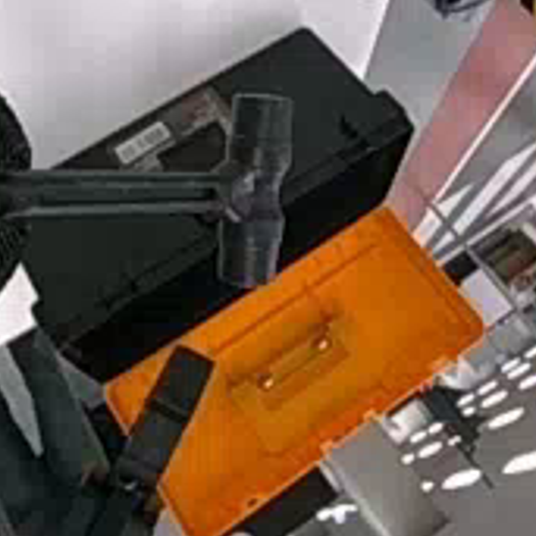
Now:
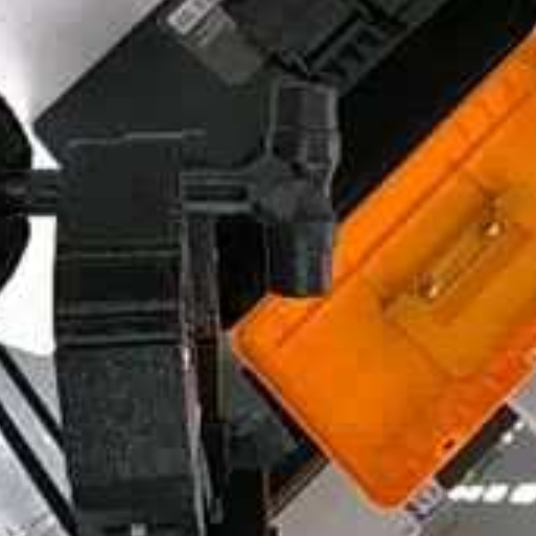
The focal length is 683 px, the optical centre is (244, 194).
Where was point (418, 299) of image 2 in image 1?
[256, 386]
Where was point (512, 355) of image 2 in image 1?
[313, 443]
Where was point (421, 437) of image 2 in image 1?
[233, 493]
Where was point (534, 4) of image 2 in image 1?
[381, 190]
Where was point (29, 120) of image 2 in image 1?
out of view
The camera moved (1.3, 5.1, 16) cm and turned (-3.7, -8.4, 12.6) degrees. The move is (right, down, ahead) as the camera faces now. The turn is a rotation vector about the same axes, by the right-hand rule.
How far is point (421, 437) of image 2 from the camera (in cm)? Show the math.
Match in image 1: (233, 493)
Lens distortion: small
With the camera's turn undone = (233, 493) rotated by (3.7, 8.4, -12.6) degrees = (392, 431)
Parallax in x = 392 − 421 = -29 px
Pixels from centre = 392 − 244 = 148 px
Depth = (focal length × move right − pixels from centre × move ahead) / parallax = (683 × 1.3 − 148 × 16) / (-29) = (887.9 − 2368) / (-29) = -1480.1 / (-29) = 51.0 cm
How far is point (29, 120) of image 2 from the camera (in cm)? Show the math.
Match in image 1: out of view, so can't triangulate
Estimated depth ≈ 44.1 cm
